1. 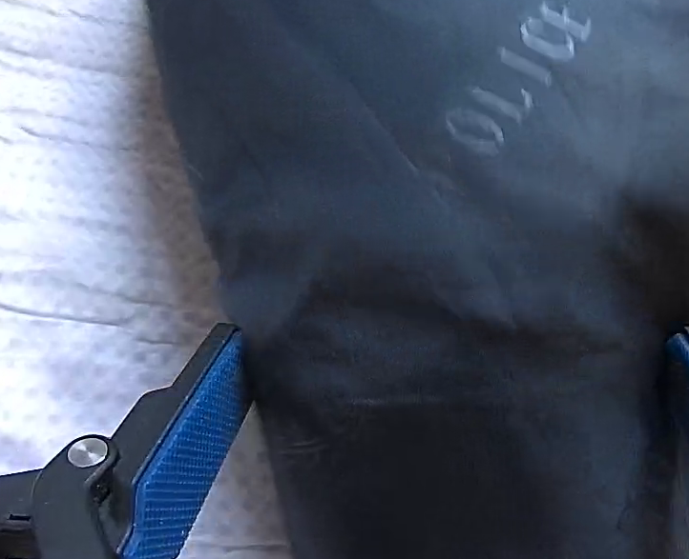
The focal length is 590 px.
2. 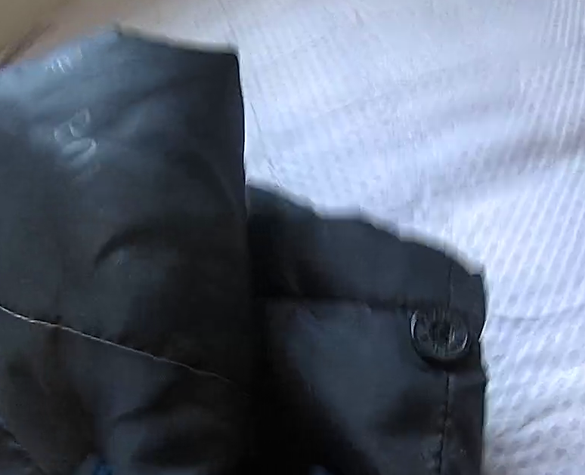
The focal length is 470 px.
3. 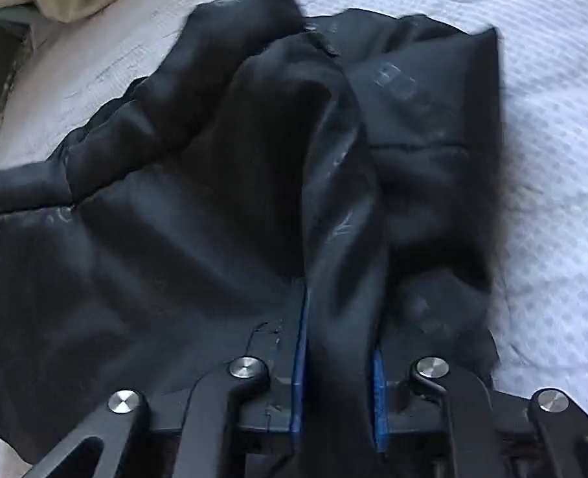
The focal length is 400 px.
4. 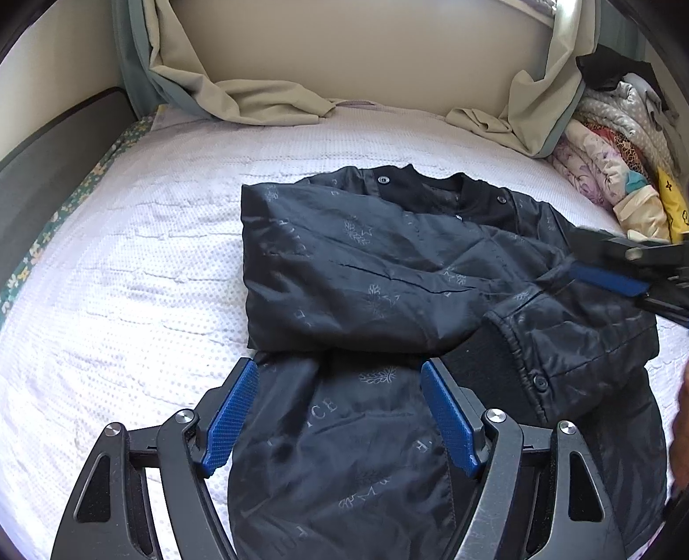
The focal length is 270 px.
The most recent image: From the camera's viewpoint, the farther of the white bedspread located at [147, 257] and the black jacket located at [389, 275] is the white bedspread.
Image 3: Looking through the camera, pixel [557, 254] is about 140 mm away.
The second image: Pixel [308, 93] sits 282 mm from the camera.
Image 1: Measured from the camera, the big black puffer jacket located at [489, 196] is 111 mm away.
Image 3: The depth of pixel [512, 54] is 176 mm.
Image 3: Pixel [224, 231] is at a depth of 160 mm.
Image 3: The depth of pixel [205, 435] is 64 mm.
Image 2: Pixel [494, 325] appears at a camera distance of 169 mm.
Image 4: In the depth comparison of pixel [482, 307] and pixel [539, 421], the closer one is pixel [539, 421].
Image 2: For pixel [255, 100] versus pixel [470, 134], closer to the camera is pixel [470, 134].
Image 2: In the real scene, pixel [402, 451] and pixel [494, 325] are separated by 91 mm, point to point.
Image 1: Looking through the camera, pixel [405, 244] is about 113 mm away.
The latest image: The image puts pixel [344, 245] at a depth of 233 mm.
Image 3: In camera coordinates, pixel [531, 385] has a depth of 130 mm.
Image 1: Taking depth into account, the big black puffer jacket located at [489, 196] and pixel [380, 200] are 22 mm apart.
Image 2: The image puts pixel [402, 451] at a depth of 97 mm.
